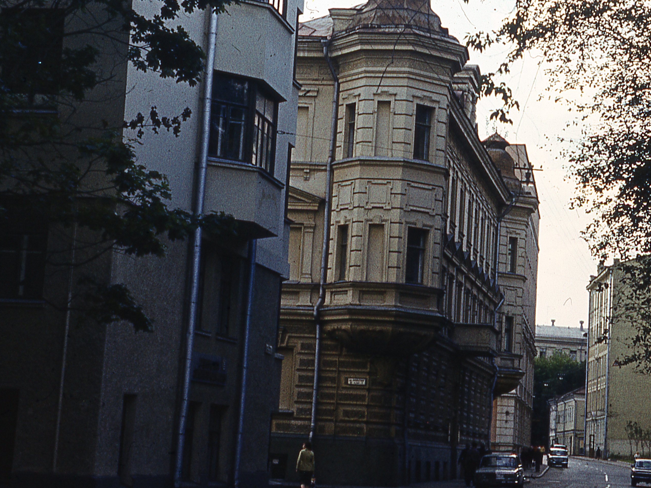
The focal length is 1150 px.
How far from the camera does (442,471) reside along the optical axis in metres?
47.8

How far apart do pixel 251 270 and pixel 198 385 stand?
3274 mm

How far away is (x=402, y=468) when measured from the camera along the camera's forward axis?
3907 cm

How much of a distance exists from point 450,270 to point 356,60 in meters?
11.7

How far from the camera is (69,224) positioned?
54.3 feet

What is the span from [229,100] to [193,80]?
6068 mm

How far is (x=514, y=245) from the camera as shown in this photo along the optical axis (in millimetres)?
69792

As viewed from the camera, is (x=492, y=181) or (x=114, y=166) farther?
(x=492, y=181)

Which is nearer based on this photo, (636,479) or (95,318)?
(95,318)

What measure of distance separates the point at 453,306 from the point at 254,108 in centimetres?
2639

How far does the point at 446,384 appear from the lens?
48.1 meters

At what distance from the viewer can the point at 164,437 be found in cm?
2249

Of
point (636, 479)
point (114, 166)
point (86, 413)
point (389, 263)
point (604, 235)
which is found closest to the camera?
point (114, 166)

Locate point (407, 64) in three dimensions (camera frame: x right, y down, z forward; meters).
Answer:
(2.82, -6.14, 39.15)

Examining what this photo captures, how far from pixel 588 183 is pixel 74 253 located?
1050 centimetres

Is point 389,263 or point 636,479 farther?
point 636,479

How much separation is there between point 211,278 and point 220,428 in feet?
11.6

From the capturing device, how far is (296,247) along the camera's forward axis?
3988 centimetres

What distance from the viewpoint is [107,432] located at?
65.7 feet

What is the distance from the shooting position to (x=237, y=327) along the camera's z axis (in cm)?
2627

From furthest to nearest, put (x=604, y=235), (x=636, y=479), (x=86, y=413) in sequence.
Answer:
1. (x=636, y=479)
2. (x=604, y=235)
3. (x=86, y=413)

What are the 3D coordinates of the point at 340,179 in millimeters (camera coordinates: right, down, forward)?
(526, -2242, 39587)

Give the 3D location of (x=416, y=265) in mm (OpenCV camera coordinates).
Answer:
(3140, 757, 39529)
